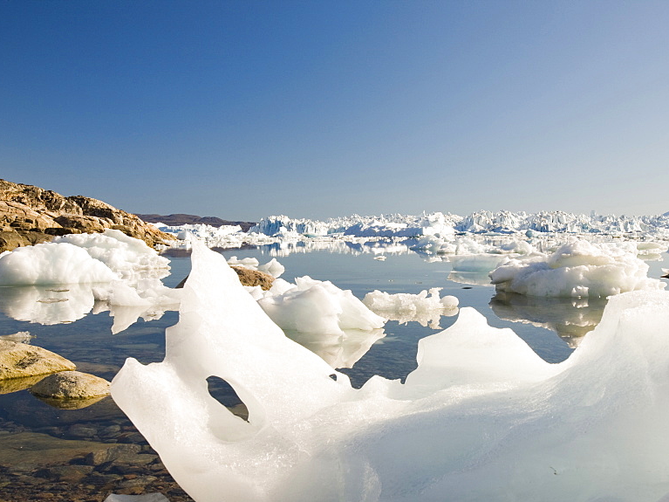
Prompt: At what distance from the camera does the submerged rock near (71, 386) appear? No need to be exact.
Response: About 3.4 m

